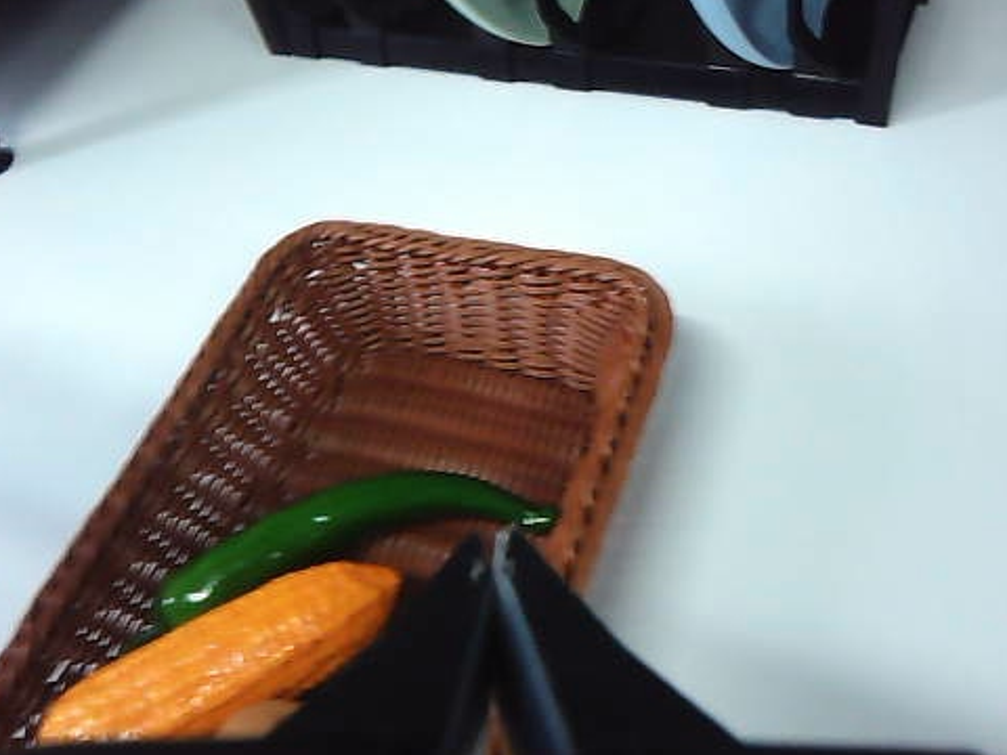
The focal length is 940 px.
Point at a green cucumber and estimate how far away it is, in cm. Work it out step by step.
Pixel: (340, 527)
Opposite edges: (163, 585), (506, 489)
Apparent size = sqrt((506 - 163)^2 + (585 - 489)^2) = 356 px
True size ≈ 13.9 cm
Depth = focal length * true size / apparent size = 940 * 13.9 / 356 = 36.7 cm
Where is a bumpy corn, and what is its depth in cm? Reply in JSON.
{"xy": [227, 659], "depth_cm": 33.6}
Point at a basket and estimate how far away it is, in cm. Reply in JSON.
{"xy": [435, 309], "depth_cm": 44.2}
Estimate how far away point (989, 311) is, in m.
0.422
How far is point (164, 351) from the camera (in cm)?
51.2
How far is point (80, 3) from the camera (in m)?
0.762
